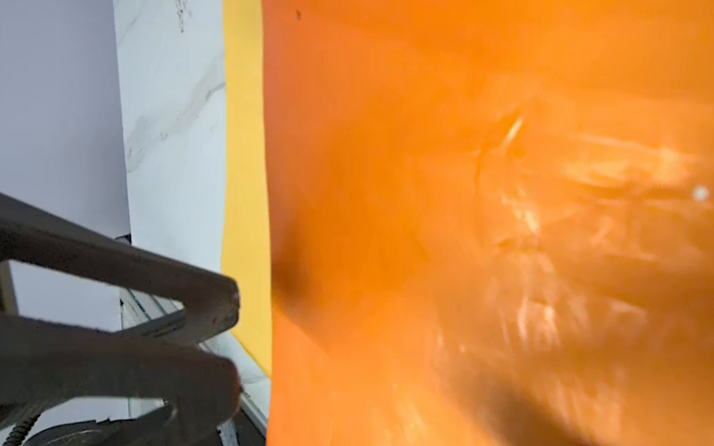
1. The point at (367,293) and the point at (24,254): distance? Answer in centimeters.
Estimated: 9.8 centimeters.
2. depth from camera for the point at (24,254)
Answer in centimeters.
The point at (24,254) sits about 16.2 centimeters away.
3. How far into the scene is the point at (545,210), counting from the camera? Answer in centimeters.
Roughly 8.4 centimeters.
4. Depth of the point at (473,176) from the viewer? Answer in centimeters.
Around 9.3 centimeters.
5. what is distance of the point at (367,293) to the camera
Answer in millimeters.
Its depth is about 125 millimeters.
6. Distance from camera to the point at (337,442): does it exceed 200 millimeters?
no
